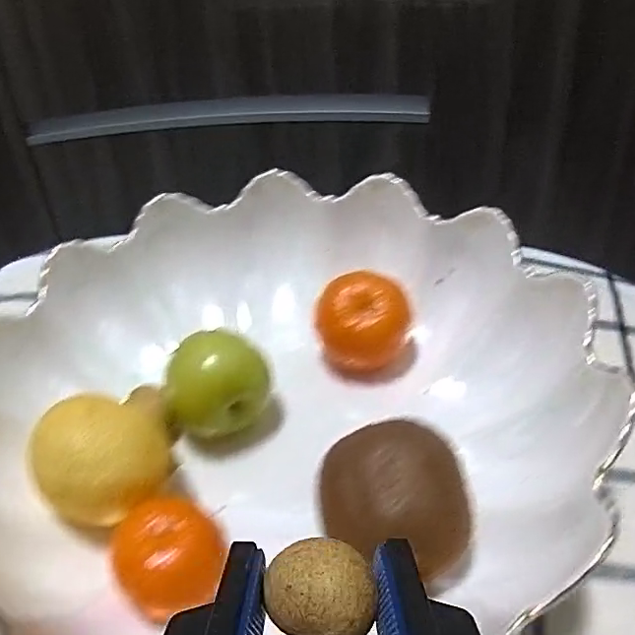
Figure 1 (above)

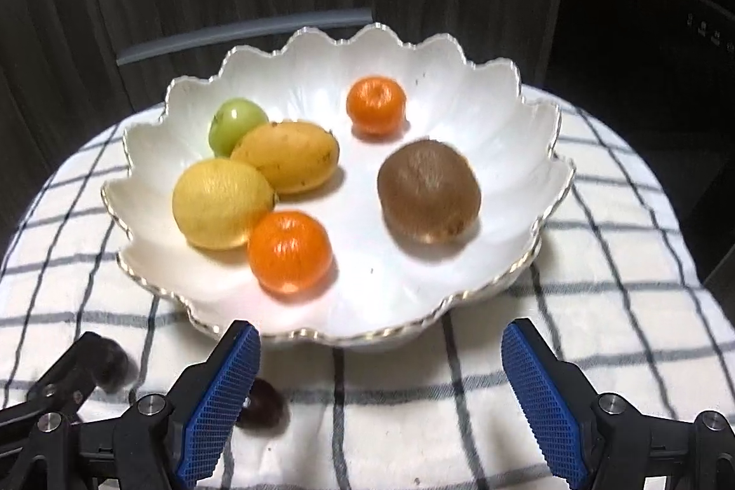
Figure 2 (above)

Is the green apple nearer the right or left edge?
left
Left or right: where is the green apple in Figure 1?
left
